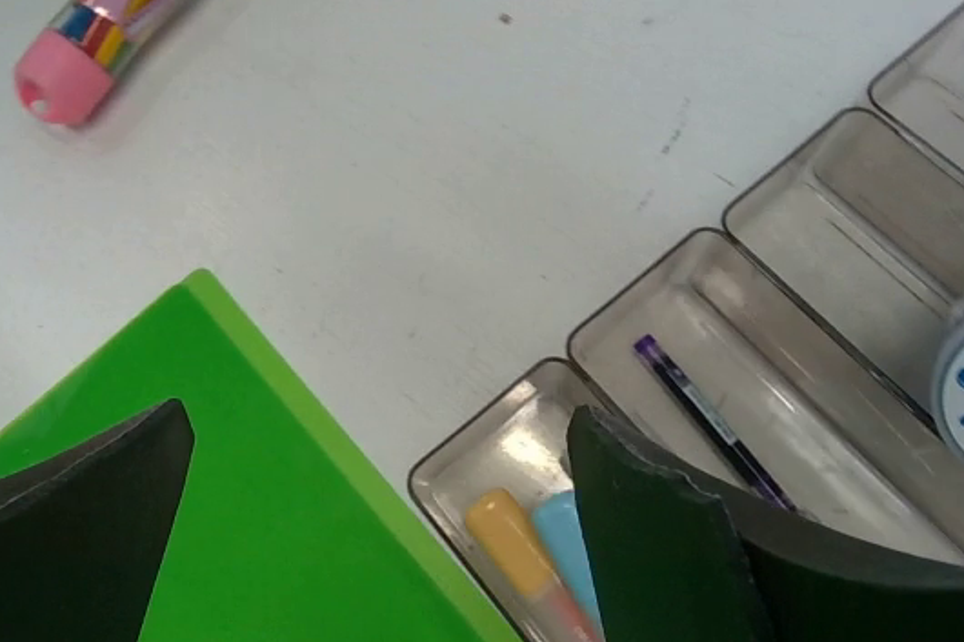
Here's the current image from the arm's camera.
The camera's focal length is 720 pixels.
For the purple pen @ (699, 415) to end up horizontally centred in the image, which way sideways does it need to move?
Left
Relative to the purple pen @ (699, 415), tell me if the yellow marker @ (502, 537) is right or left in the image.
Left
quick one: in the image, would the yellow marker @ (502, 537) go down or up to get to the purple pen @ (699, 415)?
Up
